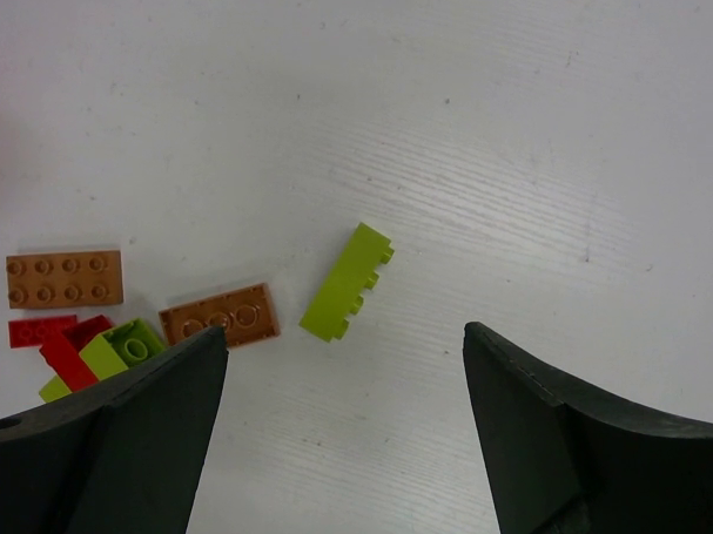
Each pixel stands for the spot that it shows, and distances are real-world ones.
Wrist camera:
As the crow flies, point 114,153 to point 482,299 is 235 mm.
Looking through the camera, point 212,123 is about 275 mm away.
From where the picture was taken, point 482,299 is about 273 mm away.
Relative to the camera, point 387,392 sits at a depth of 275 mm.
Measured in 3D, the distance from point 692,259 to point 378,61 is 219 mm.
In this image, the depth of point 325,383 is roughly 275 mm.
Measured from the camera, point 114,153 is 276 mm away.
